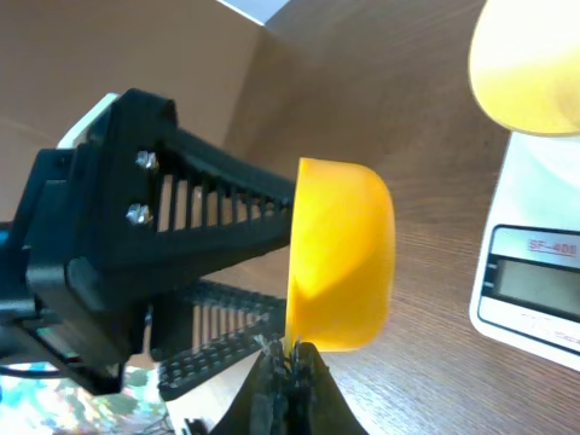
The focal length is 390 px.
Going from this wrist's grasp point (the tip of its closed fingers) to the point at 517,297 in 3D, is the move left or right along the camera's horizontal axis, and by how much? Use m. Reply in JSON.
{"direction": "right", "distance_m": 0.118}

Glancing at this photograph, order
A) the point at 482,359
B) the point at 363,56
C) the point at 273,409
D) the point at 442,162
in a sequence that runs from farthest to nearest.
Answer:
1. the point at 363,56
2. the point at 442,162
3. the point at 482,359
4. the point at 273,409

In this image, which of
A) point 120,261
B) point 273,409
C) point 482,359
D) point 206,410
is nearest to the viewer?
point 273,409

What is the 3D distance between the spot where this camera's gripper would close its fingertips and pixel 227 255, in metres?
0.036

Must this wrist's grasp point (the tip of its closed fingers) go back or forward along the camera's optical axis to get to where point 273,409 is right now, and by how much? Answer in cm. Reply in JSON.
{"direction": "back", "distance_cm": 3.1}

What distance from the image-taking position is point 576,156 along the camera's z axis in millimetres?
179

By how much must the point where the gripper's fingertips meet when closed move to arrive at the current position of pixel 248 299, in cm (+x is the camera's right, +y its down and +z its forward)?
(-2.4, 1.0, 11.9)

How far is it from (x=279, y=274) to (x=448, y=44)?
296 millimetres

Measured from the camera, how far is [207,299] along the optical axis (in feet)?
0.690

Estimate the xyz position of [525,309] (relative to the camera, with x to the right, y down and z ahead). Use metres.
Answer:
(0.120, 0.047, 0.197)

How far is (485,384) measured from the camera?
0.220 metres

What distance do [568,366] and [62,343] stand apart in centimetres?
20.8

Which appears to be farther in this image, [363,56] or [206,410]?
[206,410]

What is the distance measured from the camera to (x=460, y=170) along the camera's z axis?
28.3cm

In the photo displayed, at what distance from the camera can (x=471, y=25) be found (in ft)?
1.049

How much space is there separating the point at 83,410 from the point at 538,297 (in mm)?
2655

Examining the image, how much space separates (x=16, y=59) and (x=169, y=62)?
27.4 cm

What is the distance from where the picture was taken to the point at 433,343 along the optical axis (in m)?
0.259

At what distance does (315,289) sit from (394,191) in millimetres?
251

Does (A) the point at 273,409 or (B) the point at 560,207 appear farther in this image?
(B) the point at 560,207

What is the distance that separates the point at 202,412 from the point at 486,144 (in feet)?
1.611

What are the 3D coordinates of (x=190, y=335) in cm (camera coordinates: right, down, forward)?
(-5.1, 6.0, 20.0)

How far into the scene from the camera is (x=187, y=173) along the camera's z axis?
0.440 ft

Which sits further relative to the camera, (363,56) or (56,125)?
(56,125)

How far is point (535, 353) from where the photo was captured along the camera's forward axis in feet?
0.618

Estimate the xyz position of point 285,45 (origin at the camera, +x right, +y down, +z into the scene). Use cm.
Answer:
(-0.8, -31.7, 72.0)

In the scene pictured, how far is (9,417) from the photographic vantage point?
2116 millimetres
